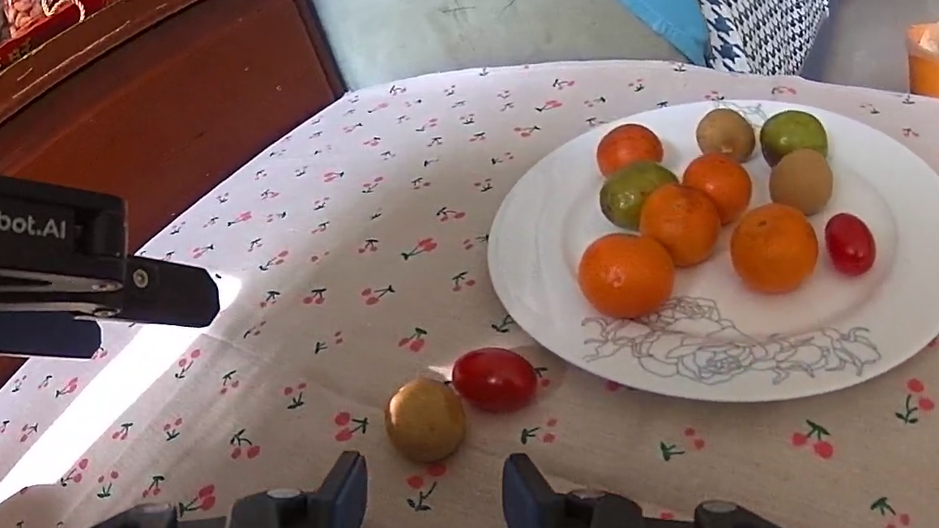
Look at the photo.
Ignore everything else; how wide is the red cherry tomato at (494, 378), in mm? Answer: 30mm
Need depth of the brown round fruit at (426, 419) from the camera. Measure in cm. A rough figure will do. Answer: 19cm
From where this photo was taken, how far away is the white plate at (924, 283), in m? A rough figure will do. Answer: 0.16m
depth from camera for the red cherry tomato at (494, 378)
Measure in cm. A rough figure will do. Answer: 20cm
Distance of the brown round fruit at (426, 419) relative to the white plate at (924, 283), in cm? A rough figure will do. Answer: 18cm
